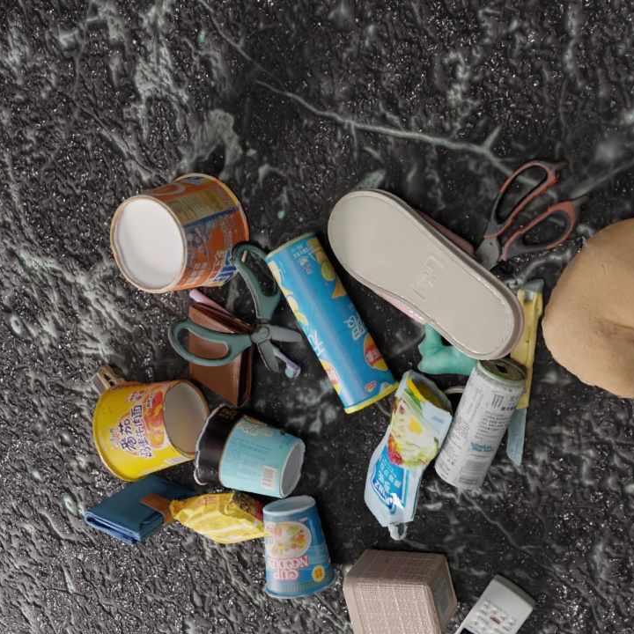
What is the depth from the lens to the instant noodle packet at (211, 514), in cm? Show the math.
Edges: (172, 515), (263, 505)
Real size across the view ≈ 12.8 cm
Apparent size = √((263 - 172)² + (515 - 505)²) = 92 px
Focal length ≈ 810 px
Distance = focal length · real size / apparent size = 810 · 12.8 / 92 = 112.7 cm
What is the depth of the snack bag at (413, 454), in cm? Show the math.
Edges: (434, 382), (378, 522)
Real size across the view ≈ 17.8 cm
Apparent size = √((434 - 378)² + (522 - 382)²) = 151 px
Distance = focal length · real size / apparent size = 810 · 17.8 / 151 = 95.5 cm
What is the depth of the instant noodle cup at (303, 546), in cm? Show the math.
Edges: (298, 496), (298, 597)
Real size across the view ≈ 13.5 cm
Apparent size = 597 - 496 = 101 px
Distance = focal length · real size / apparent size = 810 · 13.5 / 101 = 108.3 cm
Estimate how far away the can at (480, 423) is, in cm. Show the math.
Edges: (507, 358), (452, 486)
Real size across the view ≈ 15.3 cm
Apparent size = √((507 - 452)² + (486 - 358)²) = 139 px
Distance = focal length · real size / apparent size = 810 · 15.3 / 139 = 89.2 cm
